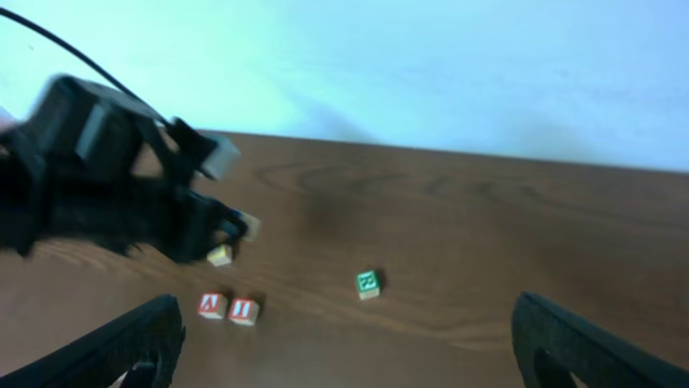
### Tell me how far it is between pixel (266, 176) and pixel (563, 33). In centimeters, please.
54.3 cm

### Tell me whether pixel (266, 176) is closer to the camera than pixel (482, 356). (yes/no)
no

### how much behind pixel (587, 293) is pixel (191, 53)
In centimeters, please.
19.5 cm

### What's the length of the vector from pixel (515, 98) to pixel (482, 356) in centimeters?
40.4 cm

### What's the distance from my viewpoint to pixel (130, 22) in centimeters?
67.2 cm

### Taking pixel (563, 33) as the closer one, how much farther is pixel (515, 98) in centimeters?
9.1 cm

